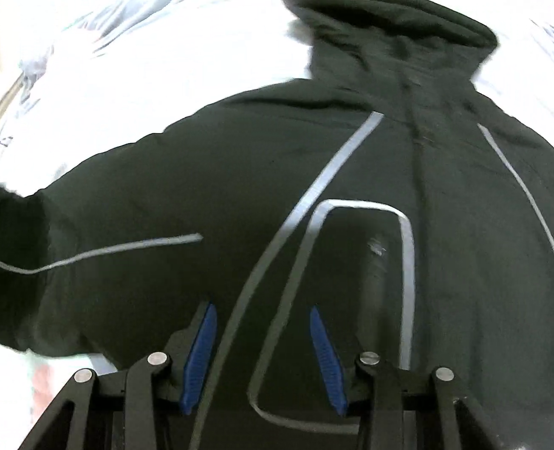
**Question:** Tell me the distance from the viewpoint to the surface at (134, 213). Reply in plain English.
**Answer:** The surface at (134, 213) sits about 20.4 centimetres away.

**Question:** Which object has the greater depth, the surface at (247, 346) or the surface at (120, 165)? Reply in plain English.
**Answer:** The surface at (120, 165) is farther.

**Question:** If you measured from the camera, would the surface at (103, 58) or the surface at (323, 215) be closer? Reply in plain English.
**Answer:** I'd say the surface at (323, 215).

